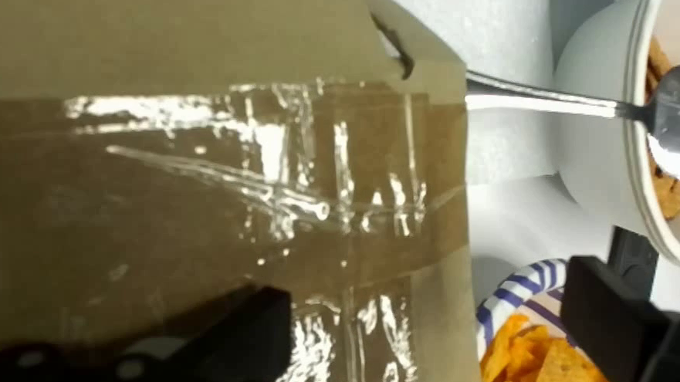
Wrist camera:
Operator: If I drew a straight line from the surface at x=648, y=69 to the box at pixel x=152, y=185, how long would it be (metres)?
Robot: Approx. 0.277 m
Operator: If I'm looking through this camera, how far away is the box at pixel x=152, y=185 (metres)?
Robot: Approx. 0.114 m
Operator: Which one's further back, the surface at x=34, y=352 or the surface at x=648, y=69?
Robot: The surface at x=648, y=69
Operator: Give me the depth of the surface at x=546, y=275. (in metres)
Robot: Approx. 0.232 m
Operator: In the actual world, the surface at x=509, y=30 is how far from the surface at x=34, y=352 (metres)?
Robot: Approx. 0.221 m
